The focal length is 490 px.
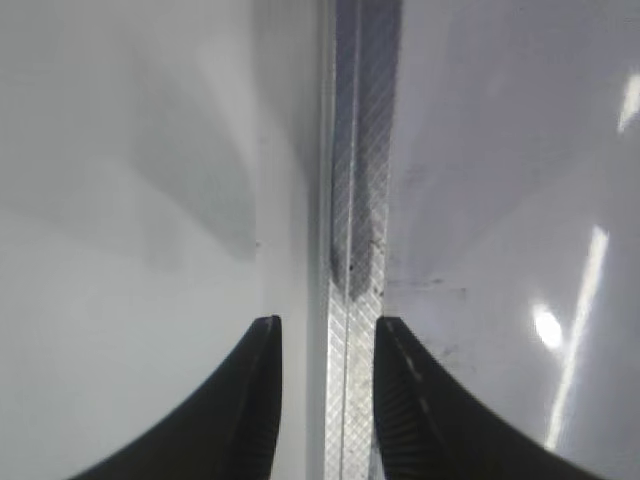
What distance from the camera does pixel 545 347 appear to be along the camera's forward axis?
0.511 feet

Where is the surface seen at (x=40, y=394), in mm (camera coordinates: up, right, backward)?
(-44, -72, -128)

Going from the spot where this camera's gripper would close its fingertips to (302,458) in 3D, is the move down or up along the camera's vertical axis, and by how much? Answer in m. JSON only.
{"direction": "down", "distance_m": 0.039}

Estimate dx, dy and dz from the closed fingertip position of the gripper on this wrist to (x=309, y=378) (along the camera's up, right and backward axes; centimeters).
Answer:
(-1.1, -0.6, -2.6)

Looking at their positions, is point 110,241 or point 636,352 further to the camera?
point 636,352

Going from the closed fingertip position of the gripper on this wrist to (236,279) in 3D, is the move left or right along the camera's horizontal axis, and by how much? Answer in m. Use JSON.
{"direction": "left", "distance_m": 0.025}

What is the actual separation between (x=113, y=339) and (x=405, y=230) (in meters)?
0.081

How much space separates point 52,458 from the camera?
135 mm

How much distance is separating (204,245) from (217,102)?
0.036 m

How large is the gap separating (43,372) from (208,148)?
71 mm

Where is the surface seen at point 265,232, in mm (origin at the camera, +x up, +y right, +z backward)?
(-2, -14, -126)

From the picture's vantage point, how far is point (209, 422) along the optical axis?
74 mm

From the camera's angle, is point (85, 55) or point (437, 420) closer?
point (437, 420)

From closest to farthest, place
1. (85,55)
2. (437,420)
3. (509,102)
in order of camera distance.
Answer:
(437,420) → (85,55) → (509,102)

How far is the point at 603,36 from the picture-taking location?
12.0 cm

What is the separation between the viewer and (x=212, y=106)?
0.362 ft

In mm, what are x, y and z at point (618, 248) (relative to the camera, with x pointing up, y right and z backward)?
(-7, 87, -145)

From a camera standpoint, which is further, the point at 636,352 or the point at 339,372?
the point at 636,352

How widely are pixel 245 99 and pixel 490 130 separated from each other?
0.062 m

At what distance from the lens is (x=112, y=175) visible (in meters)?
0.111

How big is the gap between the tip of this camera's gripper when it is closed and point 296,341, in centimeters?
2.2

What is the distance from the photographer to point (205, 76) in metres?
0.108

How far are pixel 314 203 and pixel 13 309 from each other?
0.076 meters

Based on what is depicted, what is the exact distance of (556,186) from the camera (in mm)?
133

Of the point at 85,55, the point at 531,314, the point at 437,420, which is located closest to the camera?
the point at 437,420

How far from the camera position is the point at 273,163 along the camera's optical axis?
0.119 metres

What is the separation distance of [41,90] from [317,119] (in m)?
0.059
